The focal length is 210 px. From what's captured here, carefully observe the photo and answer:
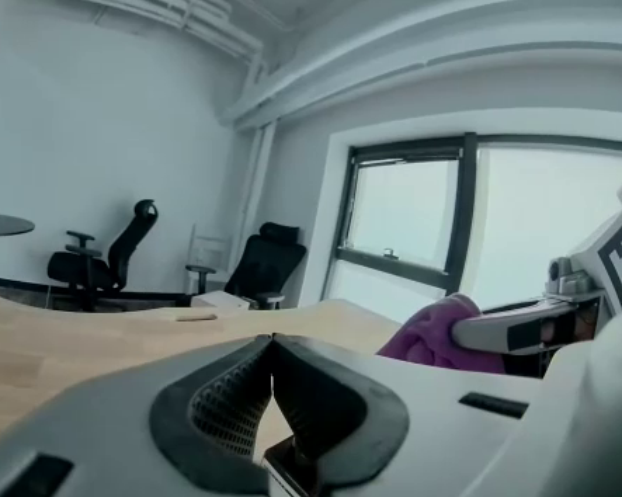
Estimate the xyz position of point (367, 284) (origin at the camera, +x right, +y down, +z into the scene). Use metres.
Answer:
(0.423, 0.269, 1.611)

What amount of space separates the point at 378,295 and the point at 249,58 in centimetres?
252.3

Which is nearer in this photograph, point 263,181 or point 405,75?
point 405,75

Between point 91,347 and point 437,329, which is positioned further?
point 91,347

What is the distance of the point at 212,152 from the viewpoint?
6.188 ft

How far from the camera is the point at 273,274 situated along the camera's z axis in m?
1.510

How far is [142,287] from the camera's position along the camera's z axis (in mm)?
1622

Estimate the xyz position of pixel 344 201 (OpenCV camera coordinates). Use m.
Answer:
(0.281, -0.380, 1.728)

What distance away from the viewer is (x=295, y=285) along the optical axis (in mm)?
1633

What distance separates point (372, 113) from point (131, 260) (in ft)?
7.646

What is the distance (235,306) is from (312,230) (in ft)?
2.555

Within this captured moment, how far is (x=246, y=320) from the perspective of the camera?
563 millimetres

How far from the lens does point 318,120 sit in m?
1.617

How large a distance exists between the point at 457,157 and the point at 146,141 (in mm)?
2436

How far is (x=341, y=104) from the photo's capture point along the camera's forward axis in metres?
1.452

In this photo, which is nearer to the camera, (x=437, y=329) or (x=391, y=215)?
(x=437, y=329)

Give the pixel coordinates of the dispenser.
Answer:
[292, 469]

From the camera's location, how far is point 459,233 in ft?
3.767
